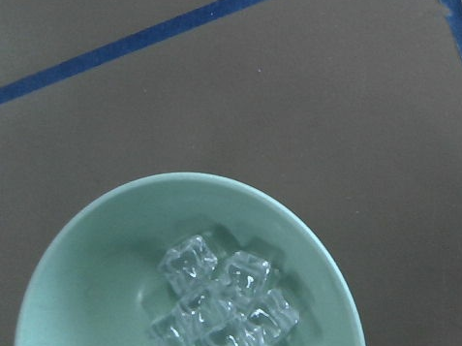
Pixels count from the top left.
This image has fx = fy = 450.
the ice at pixel 188,265 real width - 2.4 cm.
3D dist the ice at pixel 188,265 to the pale mint-green bowl at pixel 84,318 - 4.9 cm.
